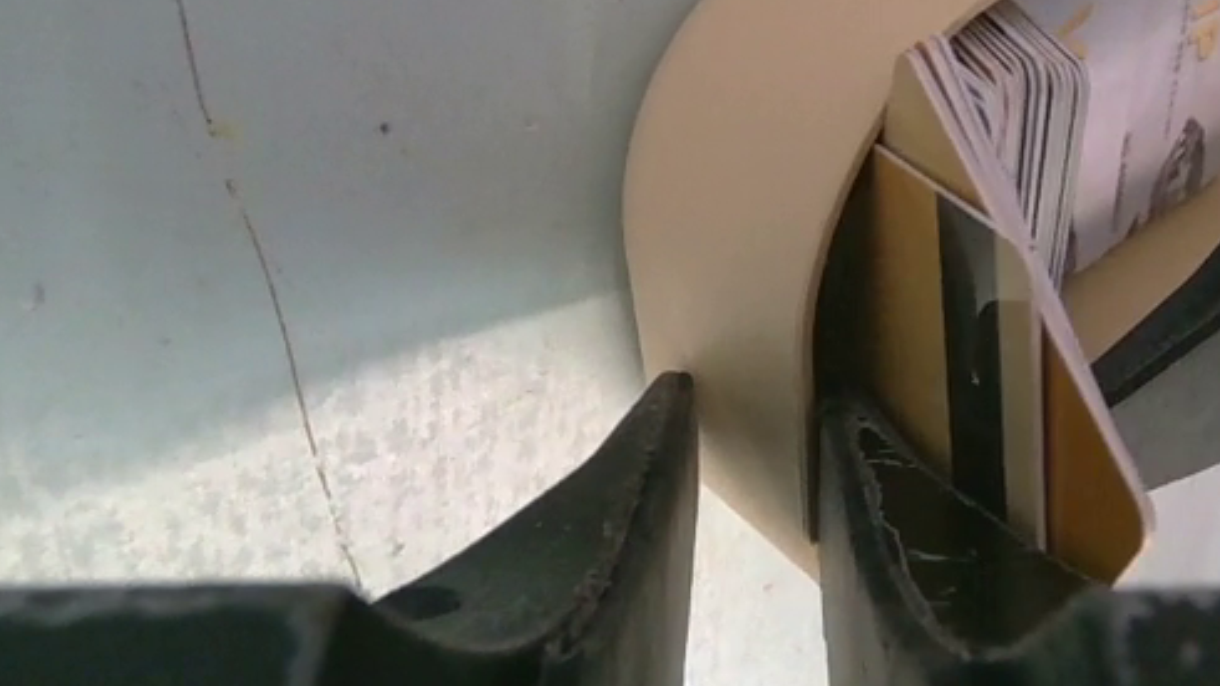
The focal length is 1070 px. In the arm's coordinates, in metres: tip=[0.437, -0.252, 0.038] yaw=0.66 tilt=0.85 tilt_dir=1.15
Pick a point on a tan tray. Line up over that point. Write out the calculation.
Tan tray: pixel (764, 103)
Going straight down, the gripper lands at: (640, 321)
Error right in the image ~ 0.001 m
Error up in the image ~ 0.042 m
Image right, in the arm's axes = (cos(yaw), sin(yaw)) = (cos(0.66), sin(0.66)) = (0.790, 0.613)
Image up, in the arm's axes = (-sin(yaw), cos(yaw)) = (-0.613, 0.790)
Move = error right * image right + error up * image up = 0.001 * (0.790, 0.613) + 0.042 * (-0.613, 0.790) = (-0.025, 0.034) m
Goal = tip + move = (0.437, -0.252) + (-0.025, 0.034) = (0.412, -0.218) m
Length of the move = sqrt((-0.025)**2 + 0.034**2) = 0.042 m
Lined up before moving (within 0.02 m)? 0.042 >= 0.02, so no
